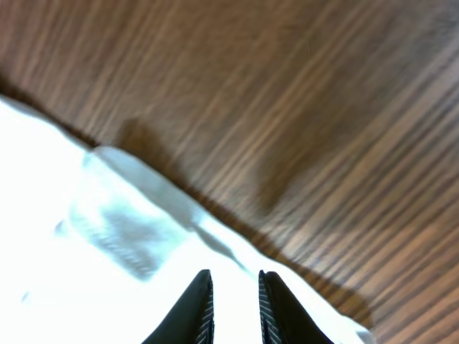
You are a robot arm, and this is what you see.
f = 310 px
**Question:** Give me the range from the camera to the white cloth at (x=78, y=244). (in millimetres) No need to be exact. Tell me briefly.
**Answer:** That's 120 millimeters.

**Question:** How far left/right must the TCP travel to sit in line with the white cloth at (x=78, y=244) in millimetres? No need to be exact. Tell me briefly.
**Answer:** Estimate: 64 millimeters to the left.

